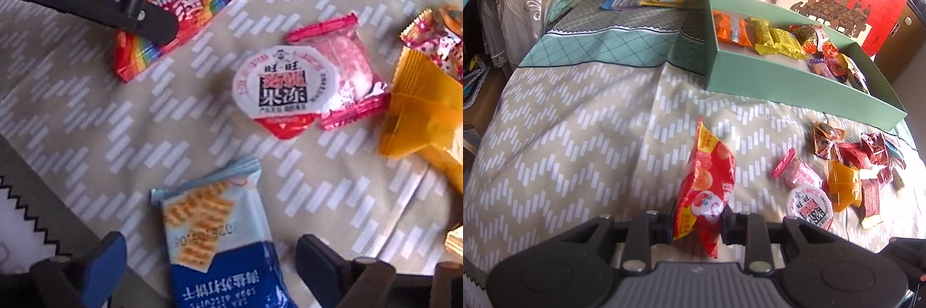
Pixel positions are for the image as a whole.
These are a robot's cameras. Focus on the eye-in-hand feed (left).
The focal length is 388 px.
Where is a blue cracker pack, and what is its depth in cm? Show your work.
Pixel: (227, 262)
Endpoints: (169, 279), (274, 247)
Span in the image = sqrt((274 - 169)^2 + (279 - 247)^2) = 110 px
Real span ≈ 4.7 cm
Depth = focal length * real span / span in the image = 388 * 4.7 / 110 = 16.6 cm
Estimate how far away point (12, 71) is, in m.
0.251
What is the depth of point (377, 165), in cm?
17.4
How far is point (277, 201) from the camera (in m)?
0.176
